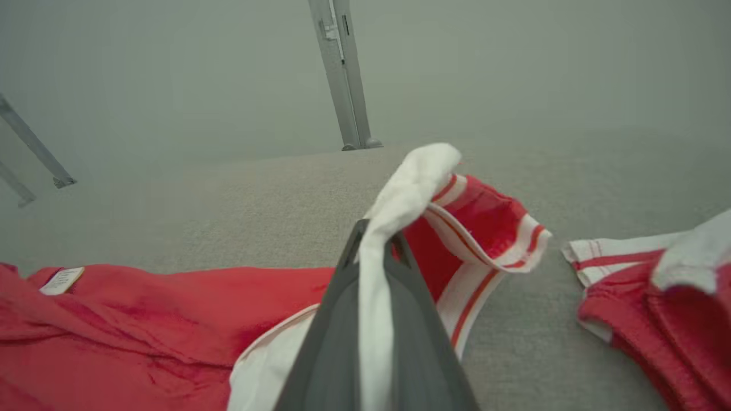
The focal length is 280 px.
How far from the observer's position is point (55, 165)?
90.8 centimetres

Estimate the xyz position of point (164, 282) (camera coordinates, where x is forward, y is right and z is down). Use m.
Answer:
(0.197, -0.140, 0.055)

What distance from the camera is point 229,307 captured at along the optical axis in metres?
0.175

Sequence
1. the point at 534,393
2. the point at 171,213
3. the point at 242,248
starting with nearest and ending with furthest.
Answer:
the point at 534,393, the point at 242,248, the point at 171,213

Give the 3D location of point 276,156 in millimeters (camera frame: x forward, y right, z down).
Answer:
(758, -235, -131)

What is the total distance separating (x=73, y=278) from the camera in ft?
0.742

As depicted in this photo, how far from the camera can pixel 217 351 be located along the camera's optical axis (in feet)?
0.523

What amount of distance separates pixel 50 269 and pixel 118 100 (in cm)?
68.9

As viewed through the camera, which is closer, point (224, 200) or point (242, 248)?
point (242, 248)

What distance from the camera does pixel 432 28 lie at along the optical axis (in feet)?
1.771

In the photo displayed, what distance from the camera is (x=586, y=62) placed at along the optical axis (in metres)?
0.531

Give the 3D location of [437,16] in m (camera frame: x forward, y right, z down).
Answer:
(0.527, 0.139, -0.356)

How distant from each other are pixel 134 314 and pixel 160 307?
22mm

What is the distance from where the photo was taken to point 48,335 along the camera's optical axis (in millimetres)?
184

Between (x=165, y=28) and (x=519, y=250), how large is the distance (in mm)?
798

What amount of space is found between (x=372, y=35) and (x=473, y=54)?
0.674ft

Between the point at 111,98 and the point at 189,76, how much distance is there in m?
0.267

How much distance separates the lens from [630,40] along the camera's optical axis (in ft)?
1.627

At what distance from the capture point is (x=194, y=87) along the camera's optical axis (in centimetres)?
67.2

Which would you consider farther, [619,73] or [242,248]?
[619,73]

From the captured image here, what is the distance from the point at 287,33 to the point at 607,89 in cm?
66.0

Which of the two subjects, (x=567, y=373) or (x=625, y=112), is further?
(x=625, y=112)

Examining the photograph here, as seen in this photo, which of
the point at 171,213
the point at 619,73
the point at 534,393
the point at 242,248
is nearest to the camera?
the point at 534,393
